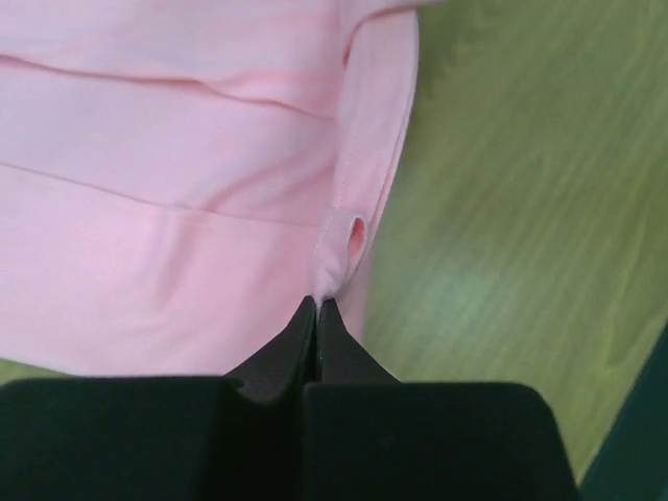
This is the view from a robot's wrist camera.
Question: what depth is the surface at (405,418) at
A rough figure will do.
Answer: That's 3 centimeters.

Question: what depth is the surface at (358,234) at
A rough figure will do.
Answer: That's 15 centimeters.

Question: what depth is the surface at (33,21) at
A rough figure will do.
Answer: That's 23 centimeters.

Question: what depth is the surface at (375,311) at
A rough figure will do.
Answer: That's 23 centimeters.

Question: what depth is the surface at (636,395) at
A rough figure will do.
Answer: That's 23 centimeters.

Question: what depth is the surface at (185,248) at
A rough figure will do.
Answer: That's 22 centimeters.

